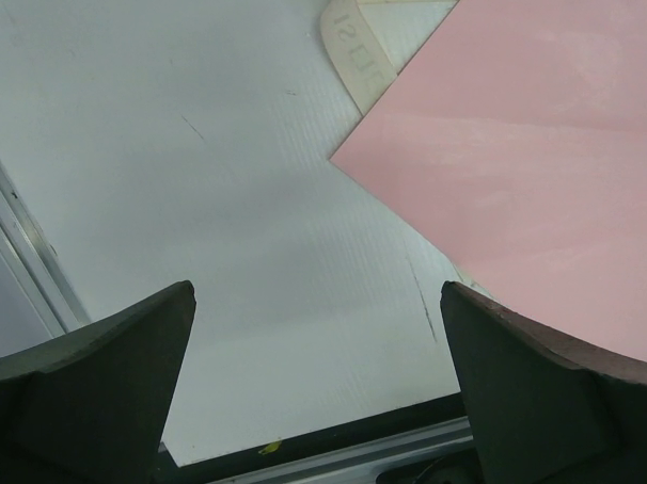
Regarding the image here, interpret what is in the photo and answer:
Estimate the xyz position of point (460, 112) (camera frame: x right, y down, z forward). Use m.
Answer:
(0.072, -0.068, 0.220)

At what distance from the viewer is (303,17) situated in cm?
20.7

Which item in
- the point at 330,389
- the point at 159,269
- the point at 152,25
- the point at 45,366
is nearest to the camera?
the point at 45,366

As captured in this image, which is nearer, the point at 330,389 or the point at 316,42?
the point at 316,42

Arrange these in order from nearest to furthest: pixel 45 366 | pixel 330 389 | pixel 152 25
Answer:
1. pixel 45 366
2. pixel 152 25
3. pixel 330 389

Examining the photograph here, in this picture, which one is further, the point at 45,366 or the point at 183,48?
the point at 183,48

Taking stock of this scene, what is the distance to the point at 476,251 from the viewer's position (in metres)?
0.244

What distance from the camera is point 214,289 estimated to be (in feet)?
0.845

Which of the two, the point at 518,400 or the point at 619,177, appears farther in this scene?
the point at 619,177

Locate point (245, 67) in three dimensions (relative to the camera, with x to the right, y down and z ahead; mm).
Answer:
(-41, -90, 216)

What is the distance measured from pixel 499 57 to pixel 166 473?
364mm

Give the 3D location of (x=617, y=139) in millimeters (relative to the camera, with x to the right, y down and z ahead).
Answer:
(157, -55, 222)

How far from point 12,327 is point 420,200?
27.4cm

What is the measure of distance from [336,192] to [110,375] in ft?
0.542

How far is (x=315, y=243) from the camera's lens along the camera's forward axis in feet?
0.807

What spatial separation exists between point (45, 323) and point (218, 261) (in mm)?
128

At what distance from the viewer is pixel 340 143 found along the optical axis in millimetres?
227

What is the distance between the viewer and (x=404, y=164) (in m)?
0.229

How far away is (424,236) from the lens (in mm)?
243

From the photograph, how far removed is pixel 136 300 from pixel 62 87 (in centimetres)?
12.8

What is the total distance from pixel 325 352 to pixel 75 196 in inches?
6.98

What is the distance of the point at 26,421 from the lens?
0.065m

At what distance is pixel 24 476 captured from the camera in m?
0.068
